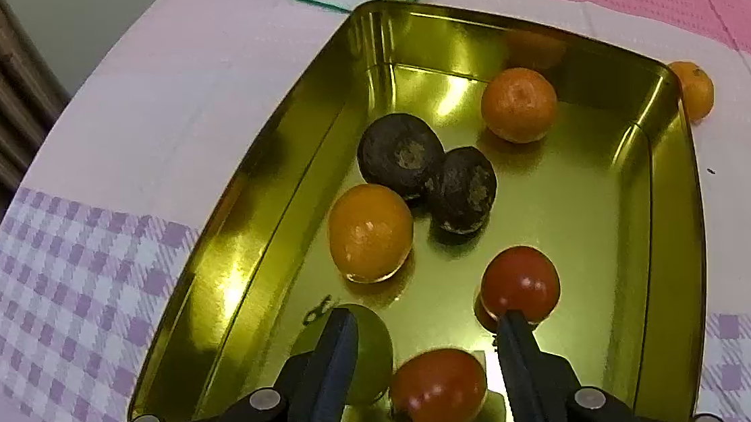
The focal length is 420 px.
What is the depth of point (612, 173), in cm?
20.5
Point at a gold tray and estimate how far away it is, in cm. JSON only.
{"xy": [604, 195], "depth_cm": 19.9}
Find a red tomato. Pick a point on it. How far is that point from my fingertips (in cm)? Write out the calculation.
Where the fingertips would meet: at (427, 322), depth ≈ 13.1 cm
Red tomato: at (522, 277), depth ≈ 15.0 cm
Forward = object depth - fingertip depth = 15.0 - 13.1 = 1.9 cm
Right of the fingertips ≈ 3.5 cm
Down from the fingertips ≈ -1.1 cm
Straight-line distance = √(forward² + right² + down²) = √(1.9² + 3.5² + (-1.1)²) = 4.1 cm
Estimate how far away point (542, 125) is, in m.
0.197
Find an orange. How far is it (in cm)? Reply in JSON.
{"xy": [698, 91], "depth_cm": 20.6}
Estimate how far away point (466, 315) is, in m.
0.170
